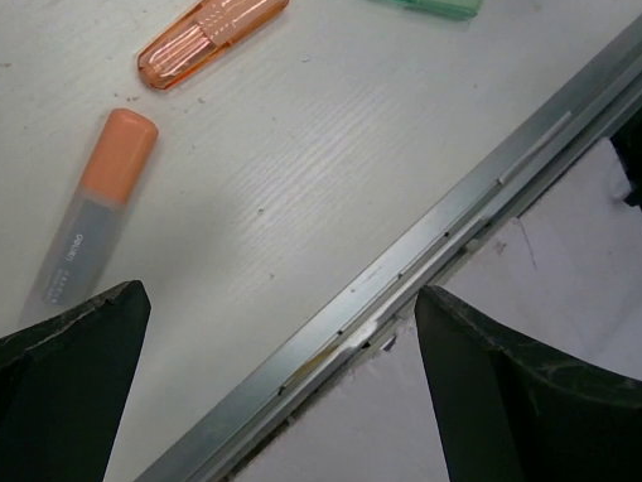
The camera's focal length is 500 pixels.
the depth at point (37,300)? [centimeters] 23.9 centimeters.
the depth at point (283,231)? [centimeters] 27.9 centimeters.
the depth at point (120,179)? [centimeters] 22.8 centimeters.
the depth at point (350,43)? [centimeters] 27.5 centimeters.
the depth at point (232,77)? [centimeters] 25.6 centimeters.
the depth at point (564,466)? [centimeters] 6.8 centimeters.
